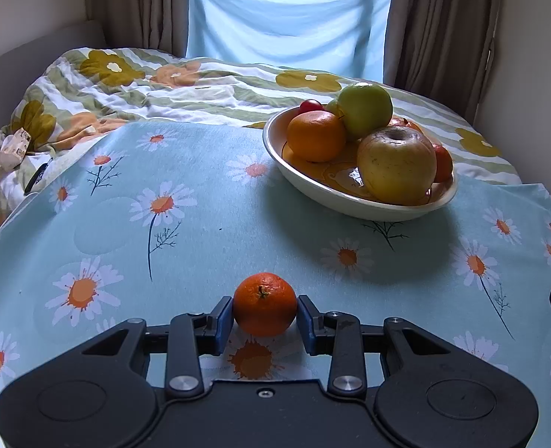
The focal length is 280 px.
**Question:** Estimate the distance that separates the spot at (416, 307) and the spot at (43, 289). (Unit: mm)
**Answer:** ~288 mm

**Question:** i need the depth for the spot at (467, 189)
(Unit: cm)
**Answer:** ~28.6 cm

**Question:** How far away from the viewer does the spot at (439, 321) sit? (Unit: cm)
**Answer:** ~16.6 cm

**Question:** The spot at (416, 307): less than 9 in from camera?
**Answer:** Yes

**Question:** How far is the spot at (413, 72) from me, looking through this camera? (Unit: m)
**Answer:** ~1.184 m

